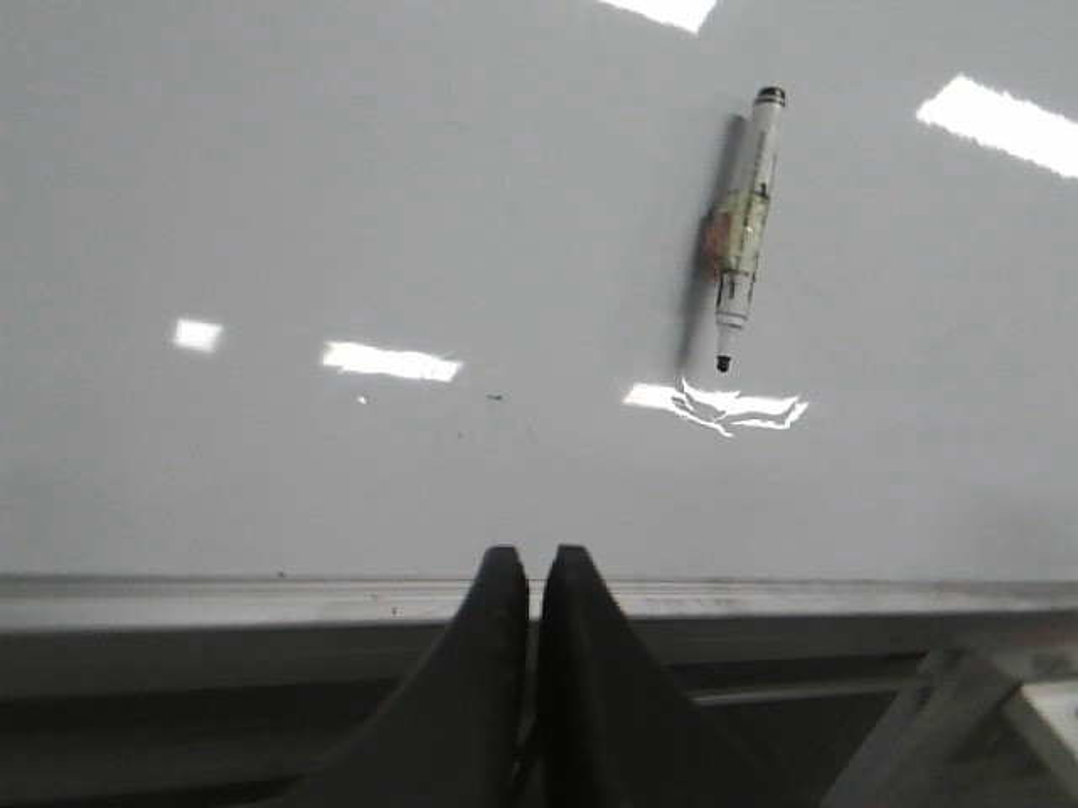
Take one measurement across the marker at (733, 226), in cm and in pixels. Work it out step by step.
Actual size ≈ 2.5 cm
Edge pixels: (710, 222), (763, 232)
Size in the image = sqrt((763 - 710)^2 + (232 - 222)^2) = 54 px
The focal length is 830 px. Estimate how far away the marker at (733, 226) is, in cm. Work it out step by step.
Depth = focal length * actual size / size in the image = 830 * 2.5 / 54 = 38.4 cm
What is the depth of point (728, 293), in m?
0.37
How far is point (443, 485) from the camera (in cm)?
33.5
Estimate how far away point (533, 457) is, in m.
0.35
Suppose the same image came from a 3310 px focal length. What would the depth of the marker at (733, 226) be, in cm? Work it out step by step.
Depth = focal length * actual size / size in the image = 3310 * 2.5 / 54 = 153.2 cm
